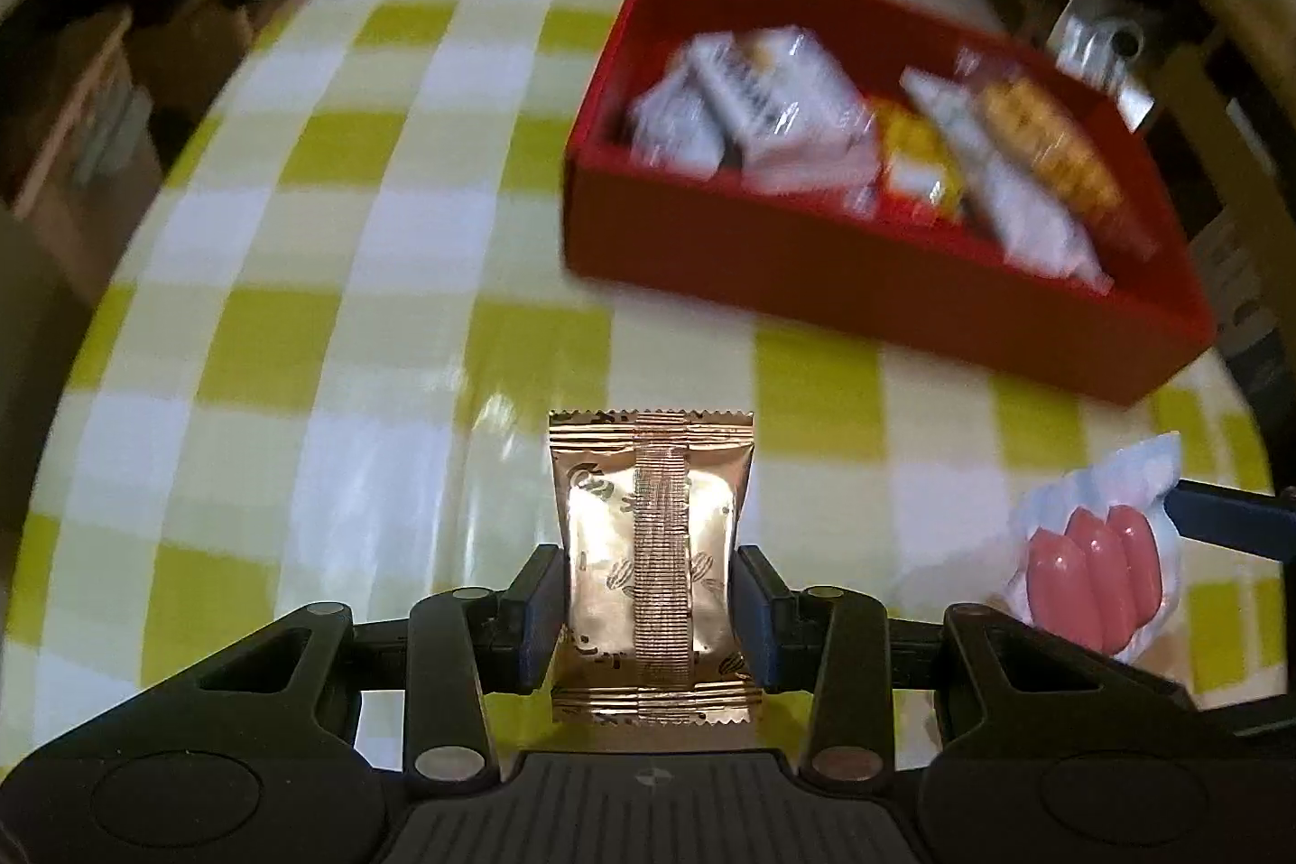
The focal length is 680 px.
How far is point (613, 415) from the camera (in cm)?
16.3
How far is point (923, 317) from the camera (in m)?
0.249
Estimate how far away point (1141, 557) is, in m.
0.138
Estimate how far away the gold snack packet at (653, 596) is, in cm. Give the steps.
Real span ≈ 7.3 cm
Opposite edges: (652, 411), (655, 722)
Apparent span = sqrt((655 - 652)^2 + (722 - 411)^2) = 311 px
Depth = focal length * real span / apparent span = 680 * 7.3 / 311 = 16.0 cm
